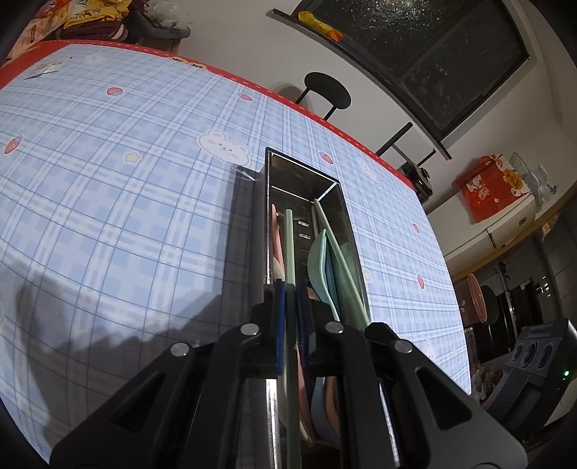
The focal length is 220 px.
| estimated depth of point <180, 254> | 150 mm |
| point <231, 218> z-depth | 193 mm |
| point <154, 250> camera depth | 140 mm |
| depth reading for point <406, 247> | 365 mm |
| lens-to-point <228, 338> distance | 74 mm |
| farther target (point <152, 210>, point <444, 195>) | point <444, 195> |
